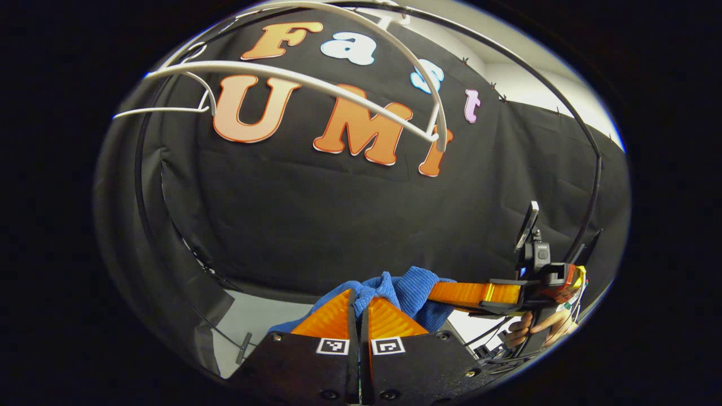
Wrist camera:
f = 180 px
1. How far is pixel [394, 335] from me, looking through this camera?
Approx. 74 mm.
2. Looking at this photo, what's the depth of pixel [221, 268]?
Approx. 773 mm.
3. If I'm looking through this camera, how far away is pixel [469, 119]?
Approx. 804 mm.
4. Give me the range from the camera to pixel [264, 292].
Approx. 937 mm.
